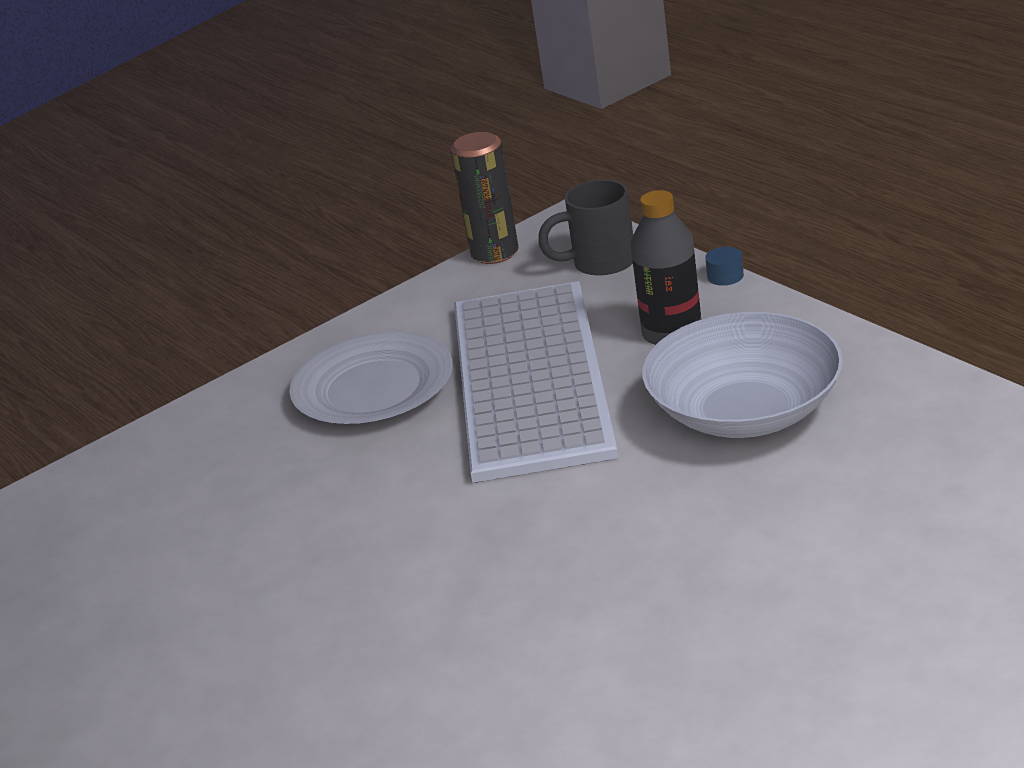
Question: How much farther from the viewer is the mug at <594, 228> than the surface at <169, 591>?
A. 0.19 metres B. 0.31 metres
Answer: B

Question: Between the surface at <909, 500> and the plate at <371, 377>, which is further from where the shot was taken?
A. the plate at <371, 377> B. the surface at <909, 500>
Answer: A

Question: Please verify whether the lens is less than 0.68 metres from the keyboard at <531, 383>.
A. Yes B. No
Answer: B

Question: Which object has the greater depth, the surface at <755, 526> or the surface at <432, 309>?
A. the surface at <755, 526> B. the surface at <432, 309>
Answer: B

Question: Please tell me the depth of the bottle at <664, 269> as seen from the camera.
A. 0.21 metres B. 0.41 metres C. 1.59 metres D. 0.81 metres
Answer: C

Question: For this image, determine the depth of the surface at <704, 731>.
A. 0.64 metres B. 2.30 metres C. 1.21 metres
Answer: C

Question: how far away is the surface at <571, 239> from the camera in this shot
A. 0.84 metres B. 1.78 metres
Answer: B

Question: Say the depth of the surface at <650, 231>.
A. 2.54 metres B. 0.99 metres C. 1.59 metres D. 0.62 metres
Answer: C

